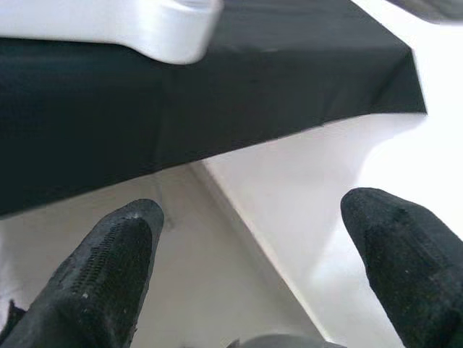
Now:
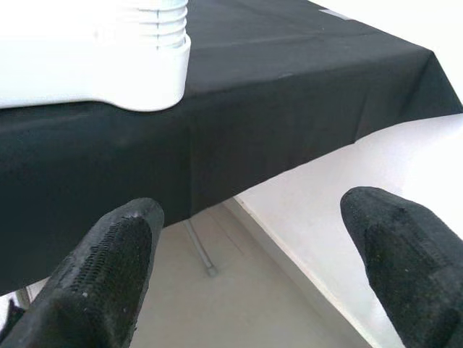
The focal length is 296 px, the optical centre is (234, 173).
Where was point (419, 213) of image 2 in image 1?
on the gripper
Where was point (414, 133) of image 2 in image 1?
[378, 124]
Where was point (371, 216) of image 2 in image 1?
on the gripper
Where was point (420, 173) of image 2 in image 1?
[375, 162]
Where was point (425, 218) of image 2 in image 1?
on the gripper
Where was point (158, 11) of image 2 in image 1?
out of view
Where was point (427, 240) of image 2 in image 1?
on the gripper
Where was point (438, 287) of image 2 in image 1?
on the gripper
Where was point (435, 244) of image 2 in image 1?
on the gripper
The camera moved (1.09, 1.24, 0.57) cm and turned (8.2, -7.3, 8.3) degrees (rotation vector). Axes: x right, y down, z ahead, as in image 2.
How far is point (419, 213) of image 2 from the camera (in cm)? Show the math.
Same point in image 1: it moves with the camera, so can't triangulate
Estimated depth ≈ 7.3 cm
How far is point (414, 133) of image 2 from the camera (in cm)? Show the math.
Same point in image 1: (378, 124)
Lens distortion: small
With the camera's turn undone = (378, 124) rotated by (-8.2, 7.3, -8.3) degrees = (418, 141)
Parallax in y = 141 - 133 = 8 px, too small to triangulate
Estimated depth ≈ 50.4 cm
